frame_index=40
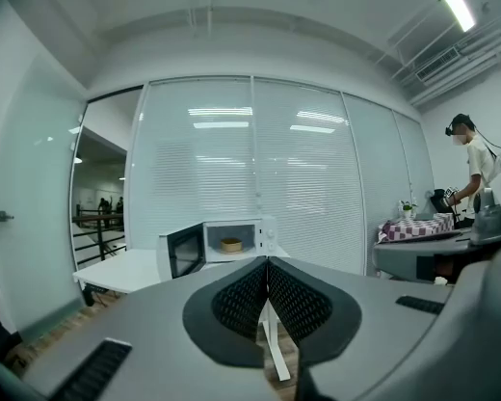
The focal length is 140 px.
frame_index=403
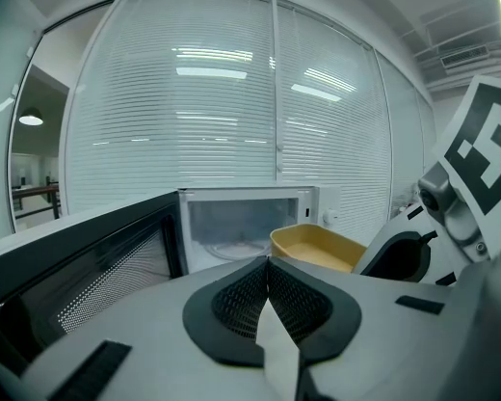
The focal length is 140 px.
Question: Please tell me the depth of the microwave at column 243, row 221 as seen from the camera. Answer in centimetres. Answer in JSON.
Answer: {"answer_cm": 63.6}

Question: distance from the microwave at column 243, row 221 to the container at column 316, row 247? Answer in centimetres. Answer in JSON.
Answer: {"answer_cm": 41.1}

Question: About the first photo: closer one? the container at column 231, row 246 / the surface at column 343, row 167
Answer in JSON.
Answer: {"answer": "container at column 231, row 246"}

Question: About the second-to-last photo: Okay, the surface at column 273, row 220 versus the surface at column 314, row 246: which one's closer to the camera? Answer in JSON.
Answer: {"answer": "surface at column 273, row 220"}

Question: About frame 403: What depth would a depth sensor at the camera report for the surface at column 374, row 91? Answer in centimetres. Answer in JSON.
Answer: {"answer_cm": 74.7}

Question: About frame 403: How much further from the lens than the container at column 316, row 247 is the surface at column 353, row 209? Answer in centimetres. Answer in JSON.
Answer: {"answer_cm": 58.7}

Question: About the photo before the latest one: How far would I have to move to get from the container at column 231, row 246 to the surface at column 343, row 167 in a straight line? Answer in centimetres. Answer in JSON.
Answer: {"answer_cm": 126.0}

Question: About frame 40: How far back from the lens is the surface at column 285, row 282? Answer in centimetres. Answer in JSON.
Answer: {"answer_cm": 8.5}

